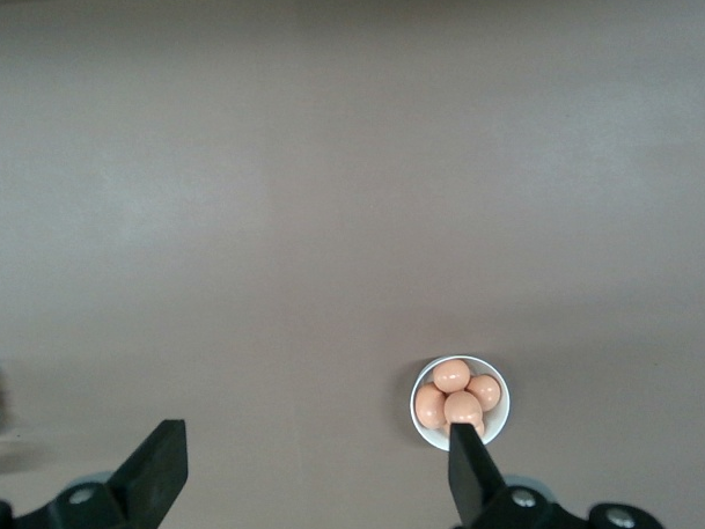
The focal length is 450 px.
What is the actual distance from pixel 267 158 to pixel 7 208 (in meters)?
0.34

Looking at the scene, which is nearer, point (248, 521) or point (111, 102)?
point (111, 102)

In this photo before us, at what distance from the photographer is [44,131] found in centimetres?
54.8

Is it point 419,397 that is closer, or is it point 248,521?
point 419,397

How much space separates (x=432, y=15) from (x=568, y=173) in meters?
0.25

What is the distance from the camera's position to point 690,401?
572mm

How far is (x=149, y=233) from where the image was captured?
55.8cm

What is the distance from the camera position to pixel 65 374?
1.882 ft

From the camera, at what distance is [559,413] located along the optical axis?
0.57 metres

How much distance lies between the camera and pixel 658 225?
55.4 centimetres

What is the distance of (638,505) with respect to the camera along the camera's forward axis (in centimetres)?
58.1

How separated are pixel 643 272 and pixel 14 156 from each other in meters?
0.80

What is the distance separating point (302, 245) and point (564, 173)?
1.098 ft

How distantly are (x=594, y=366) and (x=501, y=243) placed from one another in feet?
0.66

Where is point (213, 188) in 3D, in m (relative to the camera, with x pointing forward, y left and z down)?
(0.553, 0.172, -0.094)

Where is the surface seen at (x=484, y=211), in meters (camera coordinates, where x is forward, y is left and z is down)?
(0.554, -0.163, -0.066)

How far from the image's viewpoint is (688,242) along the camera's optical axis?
0.56 meters

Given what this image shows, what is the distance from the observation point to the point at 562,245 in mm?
557

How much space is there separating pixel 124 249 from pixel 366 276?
306mm

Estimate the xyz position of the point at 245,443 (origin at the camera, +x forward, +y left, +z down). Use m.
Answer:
(0.578, 0.139, 0.234)
